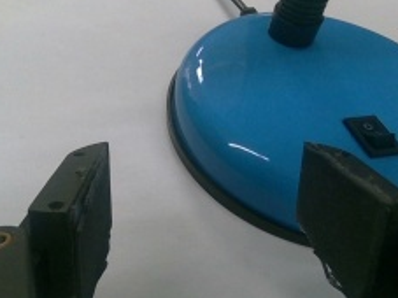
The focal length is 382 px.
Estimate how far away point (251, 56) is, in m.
0.181
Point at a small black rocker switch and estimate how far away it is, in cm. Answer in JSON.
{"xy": [372, 133], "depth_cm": 14.9}
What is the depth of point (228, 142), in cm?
14.8
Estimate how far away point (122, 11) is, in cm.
24.5
